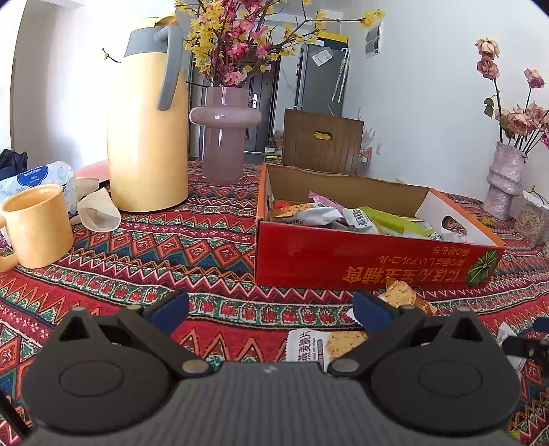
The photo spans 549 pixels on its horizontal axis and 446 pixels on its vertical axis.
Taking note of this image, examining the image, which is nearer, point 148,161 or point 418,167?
point 148,161

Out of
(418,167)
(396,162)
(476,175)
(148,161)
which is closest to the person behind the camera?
(148,161)

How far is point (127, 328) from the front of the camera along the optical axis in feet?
0.240

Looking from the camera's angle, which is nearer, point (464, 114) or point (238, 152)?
point (238, 152)

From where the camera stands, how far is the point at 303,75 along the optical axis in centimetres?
264.7

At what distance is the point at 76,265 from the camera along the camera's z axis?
229mm

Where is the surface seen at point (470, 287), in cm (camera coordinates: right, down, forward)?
(26.5, 7.8, 25.8)

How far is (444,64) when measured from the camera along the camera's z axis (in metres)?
0.926

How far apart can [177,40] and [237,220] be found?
0.269 m

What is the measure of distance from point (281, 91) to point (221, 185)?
4.402 meters

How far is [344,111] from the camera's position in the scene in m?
2.726

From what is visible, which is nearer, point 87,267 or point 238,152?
point 87,267

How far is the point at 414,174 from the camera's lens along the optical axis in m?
1.356

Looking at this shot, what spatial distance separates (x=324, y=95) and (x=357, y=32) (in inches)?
36.15

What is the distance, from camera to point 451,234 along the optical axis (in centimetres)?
28.6

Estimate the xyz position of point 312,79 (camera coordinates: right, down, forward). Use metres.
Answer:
(0.488, -1.776, 2.654)

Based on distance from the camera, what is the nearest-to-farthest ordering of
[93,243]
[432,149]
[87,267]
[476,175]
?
[87,267]
[93,243]
[476,175]
[432,149]

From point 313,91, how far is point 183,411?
3.211 meters

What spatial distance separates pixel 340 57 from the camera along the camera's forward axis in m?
2.497

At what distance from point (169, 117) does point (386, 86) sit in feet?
6.438

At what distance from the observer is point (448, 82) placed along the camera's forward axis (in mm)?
933

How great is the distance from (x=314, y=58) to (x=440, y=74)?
1.974 m

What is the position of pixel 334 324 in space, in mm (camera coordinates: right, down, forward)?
(55, 84, 209)
